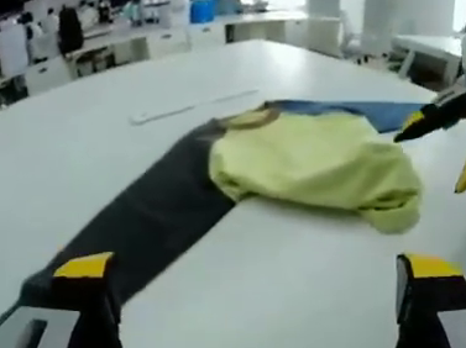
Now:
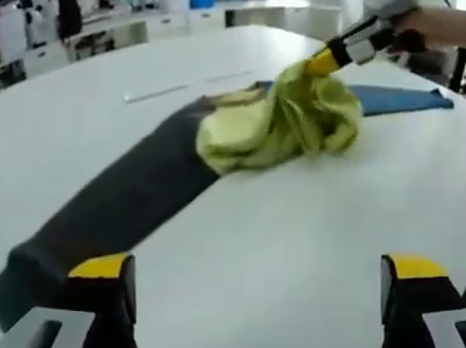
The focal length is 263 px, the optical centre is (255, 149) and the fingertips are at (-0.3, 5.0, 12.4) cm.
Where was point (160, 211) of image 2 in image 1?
[176, 241]
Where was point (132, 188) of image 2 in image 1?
[147, 215]
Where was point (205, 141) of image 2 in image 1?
[218, 166]
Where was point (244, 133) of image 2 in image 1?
[257, 158]
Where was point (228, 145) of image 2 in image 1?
[241, 170]
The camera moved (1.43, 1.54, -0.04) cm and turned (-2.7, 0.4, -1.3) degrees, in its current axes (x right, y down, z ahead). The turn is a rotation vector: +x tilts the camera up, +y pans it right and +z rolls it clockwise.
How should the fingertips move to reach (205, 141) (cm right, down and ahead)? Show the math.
Match in image 1: (218, 166)
Lens distortion: small
Corrected for the turn = (218, 166) rotated by (2.7, -0.4, 1.3) degrees = (216, 153)
Parallax in y = 153 - 141 = 12 px
Pixels from centre = 153 - 149 = 4 px
Depth = (focal length · move down - pixels from centre · move ahead) / parallax = (263 · 1.54 - 4 · (-0.04)) / 12 = (405.02 - (-0.16)) / 12 = 405.18 / 12 = 33.8 cm
Right of the camera = (x - centre x) · depth / focal length = (205 - 255) · 33.8 / 263 = -6.4 cm
Down from the camera = (y - centre y) · depth / focal length = (141 - 149) · 33.8 / 263 = -1.0 cm
Offset = (right, down, depth) - fingertips = (-6.4, -1.0, 33.8) - (-0.3, 5.0, 12.4) = (-6.1, -6.0, 21.4) cm
Between the fingers? no
